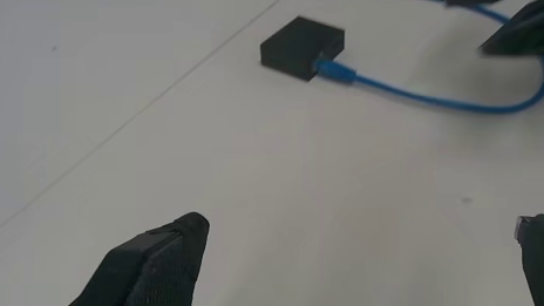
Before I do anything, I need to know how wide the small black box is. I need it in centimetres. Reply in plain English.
roughly 5.0 centimetres

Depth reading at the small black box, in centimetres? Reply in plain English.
That's 33.3 centimetres.

